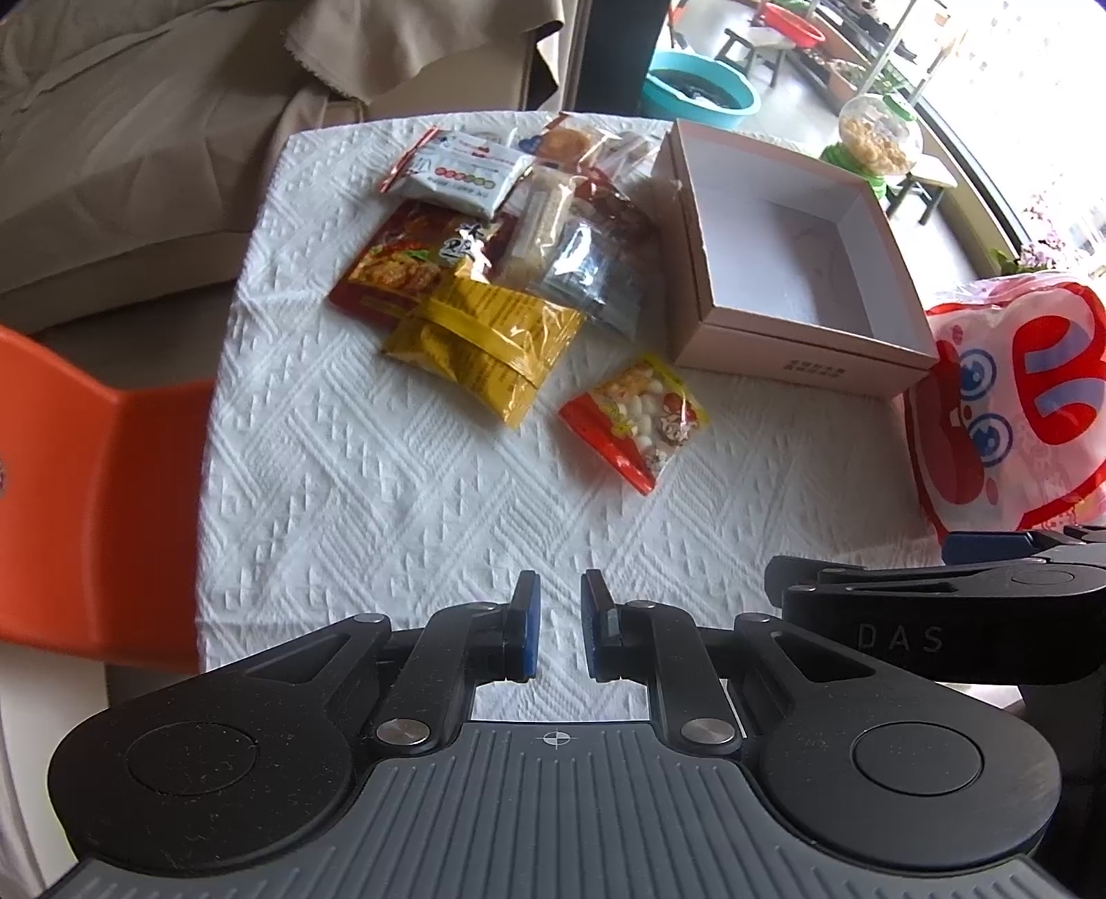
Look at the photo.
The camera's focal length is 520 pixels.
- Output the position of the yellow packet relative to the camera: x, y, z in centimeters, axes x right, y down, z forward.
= (-3.8, -6.9, 29.2)
